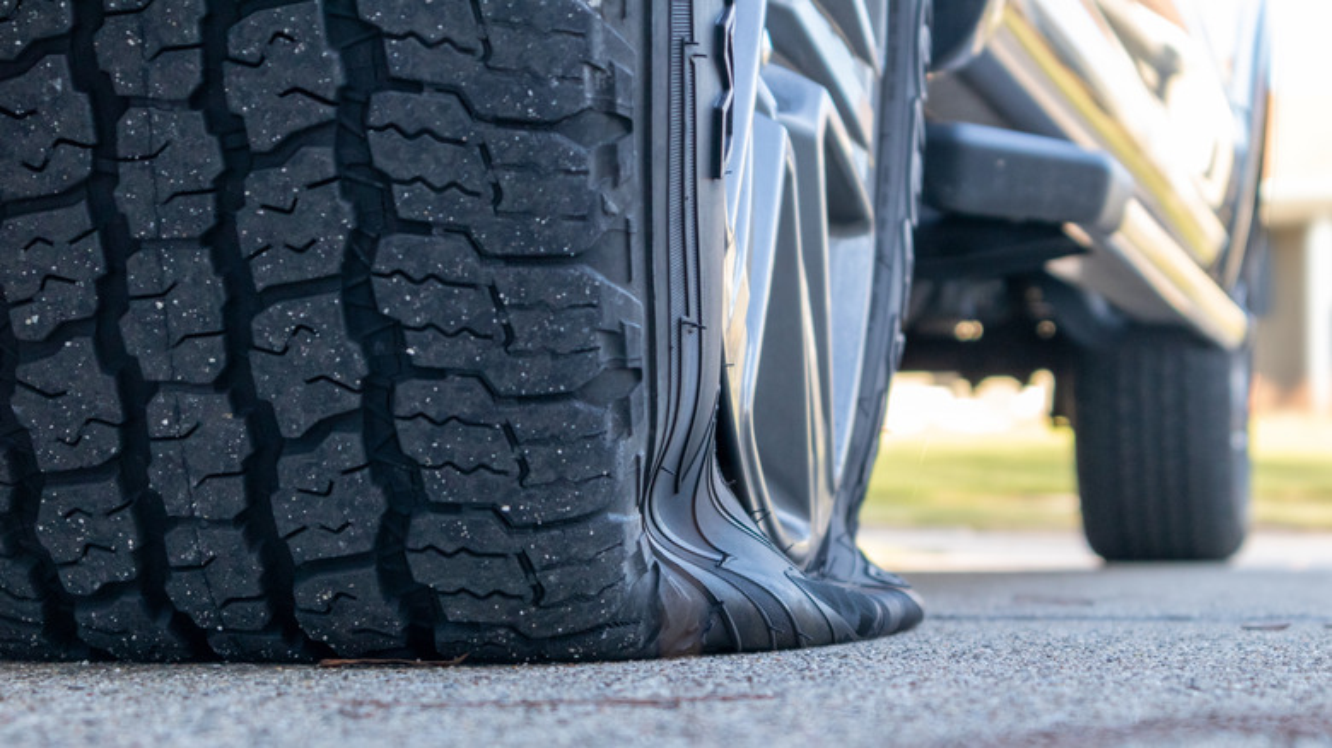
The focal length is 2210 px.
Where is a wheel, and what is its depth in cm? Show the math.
Location: (1163, 446)
Opposite edges: (1158, 330), (1168, 559)
Apparent size = √((1168 − 1158)² + (559 − 330)²) = 229 px
Real size ≈ 35.9 cm
Depth = focal length × real size ÷ apparent size = 2210 × 35.9 ÷ 229 = 346.5 cm
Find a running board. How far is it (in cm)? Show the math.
Location: (1085, 217)
Opposite edges: (931, 125), (1249, 327)
Apparent size = √((1249 − 931)² + (327 − 125)²) = 377 px
Real size ≈ 45.2 cm
Depth = focal length × real size ÷ apparent size = 2210 × 45.2 ÷ 377 = 265.0 cm
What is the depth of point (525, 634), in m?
1.821
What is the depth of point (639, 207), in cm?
182.8
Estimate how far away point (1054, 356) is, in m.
3.628
